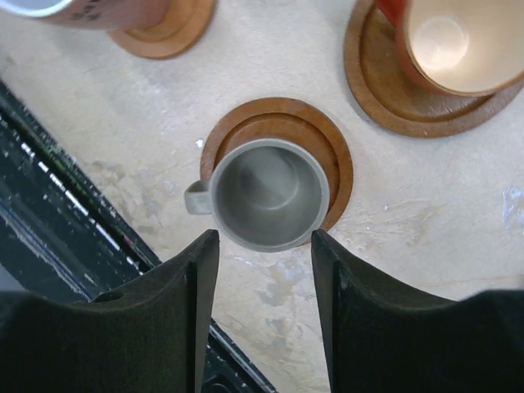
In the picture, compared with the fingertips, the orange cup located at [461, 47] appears higher.
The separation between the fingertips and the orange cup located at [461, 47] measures 6.4 in.
